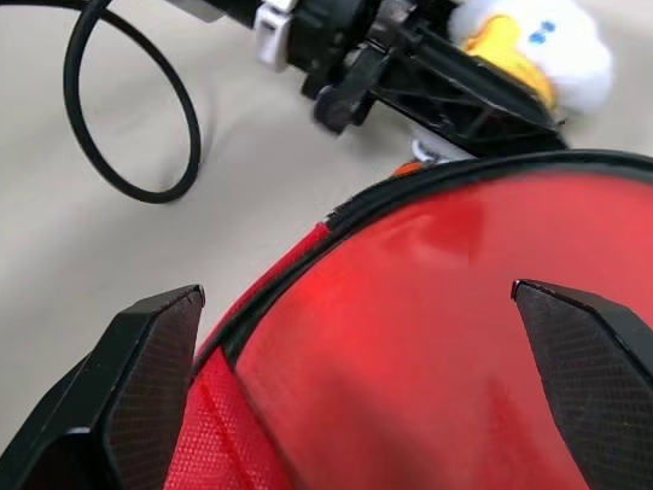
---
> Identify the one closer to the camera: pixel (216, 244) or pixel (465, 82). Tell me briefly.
Going with pixel (465, 82).
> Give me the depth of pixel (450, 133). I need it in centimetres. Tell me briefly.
About 17.4 cm from the camera.
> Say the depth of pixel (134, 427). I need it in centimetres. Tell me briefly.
Roughly 6.6 cm.
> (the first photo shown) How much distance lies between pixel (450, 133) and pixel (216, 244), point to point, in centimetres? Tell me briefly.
Just about 10.1 cm.
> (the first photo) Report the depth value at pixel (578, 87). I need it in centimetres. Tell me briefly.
18.1 cm, roughly.
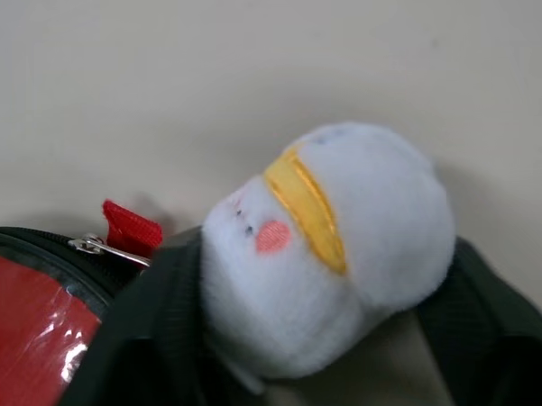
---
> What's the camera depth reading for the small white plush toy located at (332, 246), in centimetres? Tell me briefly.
Roughly 6.8 cm.
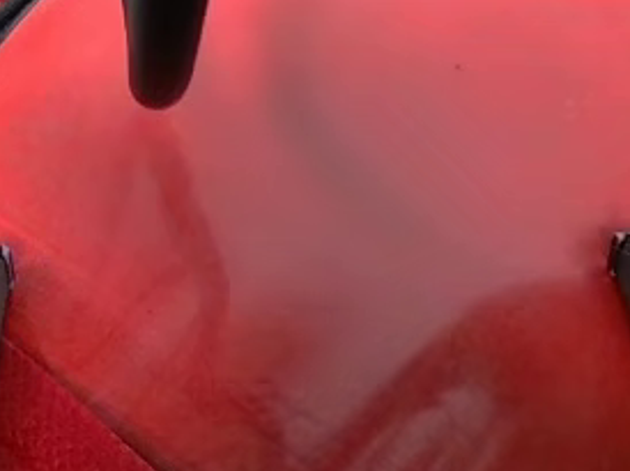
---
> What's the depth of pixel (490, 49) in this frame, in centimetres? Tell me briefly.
Around 11.8 cm.
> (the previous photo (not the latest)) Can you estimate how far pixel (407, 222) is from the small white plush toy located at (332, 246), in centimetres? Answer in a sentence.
I get 1.5 cm.
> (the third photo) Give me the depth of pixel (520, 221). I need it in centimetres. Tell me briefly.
About 11.0 cm.
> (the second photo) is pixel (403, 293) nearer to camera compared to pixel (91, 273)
Yep.
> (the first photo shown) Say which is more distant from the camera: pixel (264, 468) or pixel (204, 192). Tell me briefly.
Pixel (204, 192).
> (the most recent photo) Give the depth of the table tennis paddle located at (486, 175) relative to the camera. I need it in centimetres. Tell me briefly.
Roughly 11.2 cm from the viewpoint.
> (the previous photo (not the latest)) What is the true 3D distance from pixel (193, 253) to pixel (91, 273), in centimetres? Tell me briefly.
approx 3.7 cm
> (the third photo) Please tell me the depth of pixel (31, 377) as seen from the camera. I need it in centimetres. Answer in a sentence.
It's 9.6 cm away.
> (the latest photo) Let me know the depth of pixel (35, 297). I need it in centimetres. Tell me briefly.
10.3 cm or so.
